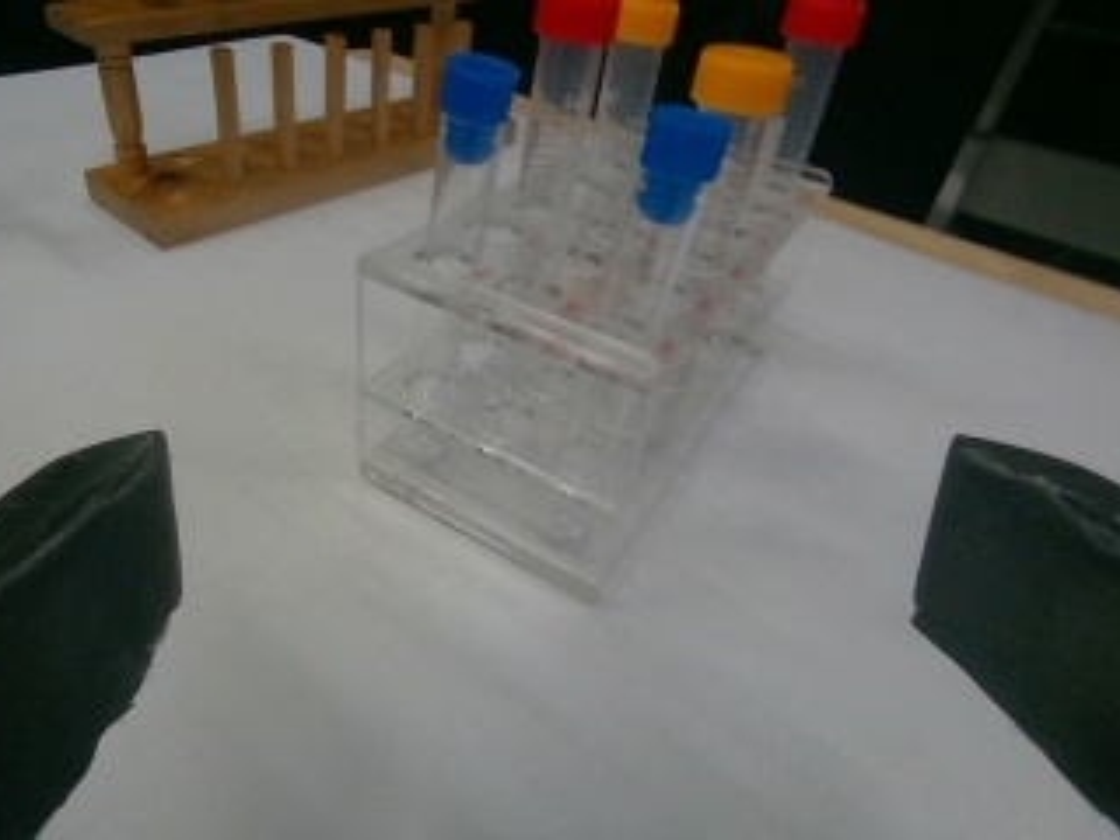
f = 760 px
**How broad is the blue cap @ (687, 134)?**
Approx. 1.5 centimeters.

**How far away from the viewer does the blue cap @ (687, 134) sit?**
Approx. 14.0 centimeters.

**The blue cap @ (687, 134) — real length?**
Approx. 2.1 centimeters.

